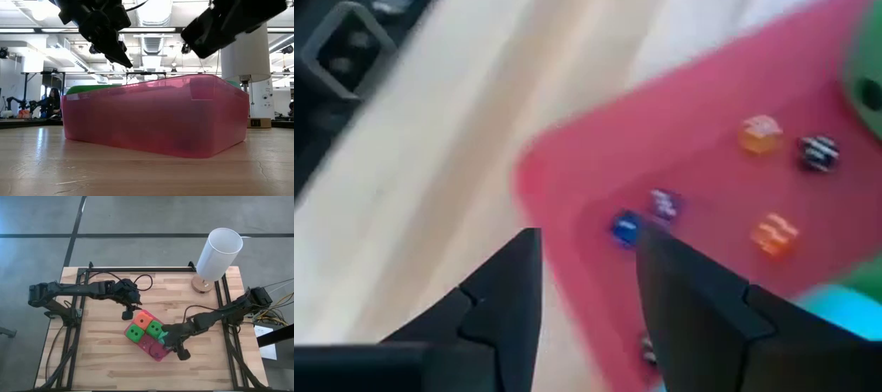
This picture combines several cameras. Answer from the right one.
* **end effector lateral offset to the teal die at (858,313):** right by 73mm
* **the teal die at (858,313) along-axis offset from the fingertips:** 8mm
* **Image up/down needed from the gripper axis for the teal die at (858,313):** down
